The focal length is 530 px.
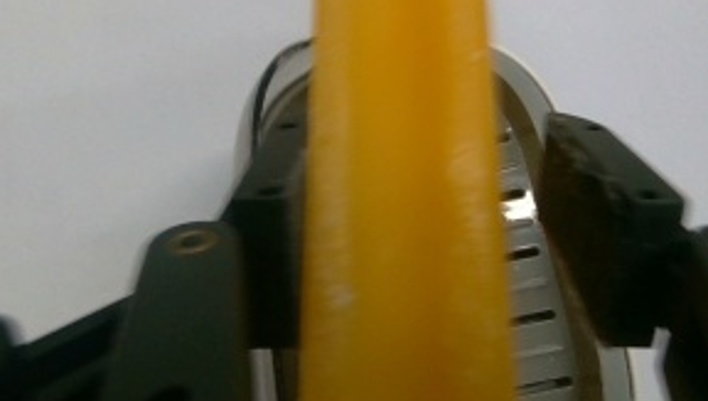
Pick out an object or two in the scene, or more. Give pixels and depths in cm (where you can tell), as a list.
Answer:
- oval steel holder (527, 279)
- thick yellow sponge (401, 178): 8.0 cm

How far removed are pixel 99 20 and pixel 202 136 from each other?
0.055 meters

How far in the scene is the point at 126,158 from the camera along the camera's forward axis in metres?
0.176

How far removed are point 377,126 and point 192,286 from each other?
3.5 centimetres

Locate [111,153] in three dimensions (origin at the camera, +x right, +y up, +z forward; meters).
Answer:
(-0.077, 0.015, 0.175)

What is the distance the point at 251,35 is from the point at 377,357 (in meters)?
0.146

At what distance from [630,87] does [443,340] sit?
17.3cm

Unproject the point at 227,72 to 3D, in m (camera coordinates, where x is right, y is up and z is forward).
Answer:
(-0.043, 0.044, 0.185)

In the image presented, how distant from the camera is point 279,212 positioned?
3.17 inches

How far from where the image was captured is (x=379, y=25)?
3.48 inches

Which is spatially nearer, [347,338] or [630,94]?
[347,338]

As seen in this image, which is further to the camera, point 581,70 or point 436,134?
point 581,70

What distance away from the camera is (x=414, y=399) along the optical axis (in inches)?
2.80

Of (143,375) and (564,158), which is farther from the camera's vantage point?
(564,158)

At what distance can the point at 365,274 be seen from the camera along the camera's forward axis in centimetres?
7.6

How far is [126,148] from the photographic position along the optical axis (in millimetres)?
176

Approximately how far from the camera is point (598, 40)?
204 millimetres

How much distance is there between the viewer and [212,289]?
0.068m
